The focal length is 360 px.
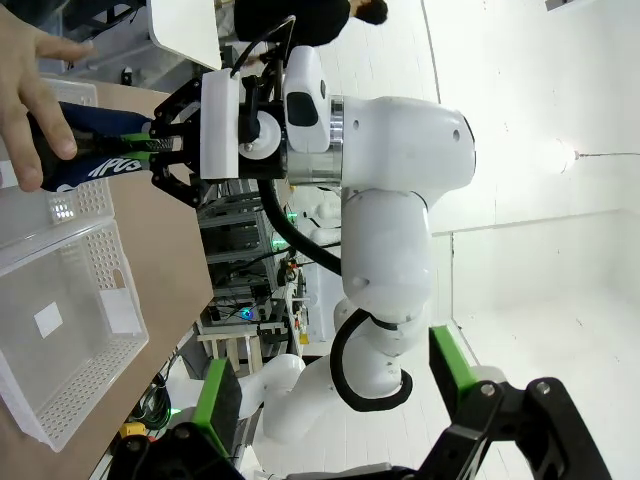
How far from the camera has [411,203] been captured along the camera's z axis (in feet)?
1.104

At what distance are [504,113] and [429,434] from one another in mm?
3650

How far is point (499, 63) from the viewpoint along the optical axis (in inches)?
142.32

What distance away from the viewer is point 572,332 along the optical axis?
3.677 m

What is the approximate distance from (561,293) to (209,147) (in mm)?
5610

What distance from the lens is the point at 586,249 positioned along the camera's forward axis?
4.198 meters

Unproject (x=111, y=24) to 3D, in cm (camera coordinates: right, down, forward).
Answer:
(-108.8, -114.8, 140.6)

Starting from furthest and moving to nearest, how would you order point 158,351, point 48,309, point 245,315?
point 245,315 > point 158,351 > point 48,309

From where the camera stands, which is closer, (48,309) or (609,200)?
(48,309)

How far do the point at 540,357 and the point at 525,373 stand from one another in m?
0.330

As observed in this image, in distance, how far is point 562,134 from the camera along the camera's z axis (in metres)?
3.761

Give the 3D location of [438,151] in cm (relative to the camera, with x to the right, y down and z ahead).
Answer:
(10.2, -8.2, 29.8)

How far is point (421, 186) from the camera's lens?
32.7 cm

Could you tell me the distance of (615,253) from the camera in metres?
4.126

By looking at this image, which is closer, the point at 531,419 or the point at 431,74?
the point at 531,419

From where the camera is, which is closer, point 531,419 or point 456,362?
point 531,419

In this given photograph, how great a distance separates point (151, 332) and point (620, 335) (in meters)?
4.863

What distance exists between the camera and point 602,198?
392.1cm

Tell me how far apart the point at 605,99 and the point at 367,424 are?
4.928 meters

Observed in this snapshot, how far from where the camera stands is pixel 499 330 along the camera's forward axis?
4264mm

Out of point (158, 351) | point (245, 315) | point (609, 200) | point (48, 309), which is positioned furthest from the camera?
point (609, 200)

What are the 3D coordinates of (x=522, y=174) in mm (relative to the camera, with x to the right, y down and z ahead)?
(2542, -898, 4045)

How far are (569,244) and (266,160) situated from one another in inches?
206.86
